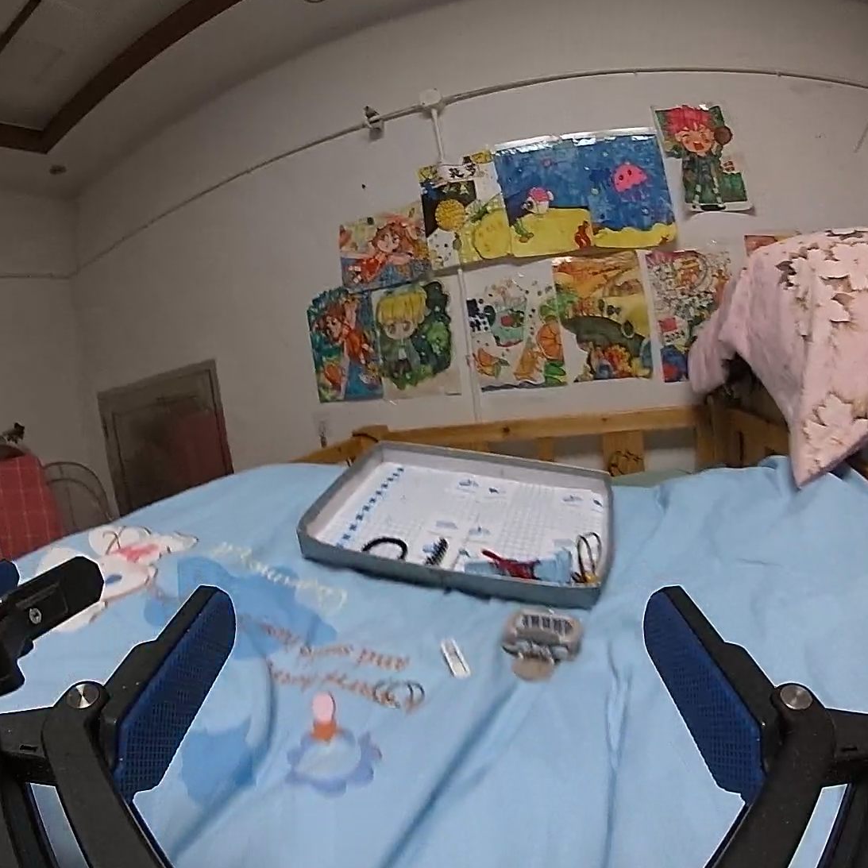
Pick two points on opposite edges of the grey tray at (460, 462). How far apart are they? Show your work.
True size ≈ 37.4 cm
Opposite edges: (317, 499), (613, 543)
Apparent size = √((613 − 317)² + (543 − 499)²) = 299 px
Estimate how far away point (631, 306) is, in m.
1.262
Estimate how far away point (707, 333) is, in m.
1.064
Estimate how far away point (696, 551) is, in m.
0.463
